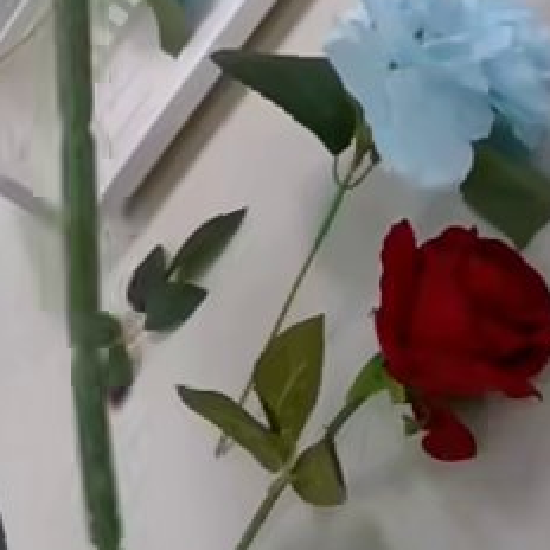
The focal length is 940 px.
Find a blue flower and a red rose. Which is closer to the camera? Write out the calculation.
Blue flower: pixel (427, 74), depth ≈ 39.4 cm
Red rose: pixel (451, 316), depth ≈ 34.9 cm
Depths: 34.9 < 39.4
Closer: red rose
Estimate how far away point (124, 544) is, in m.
0.55
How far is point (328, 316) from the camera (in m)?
0.50
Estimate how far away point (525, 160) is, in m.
0.43
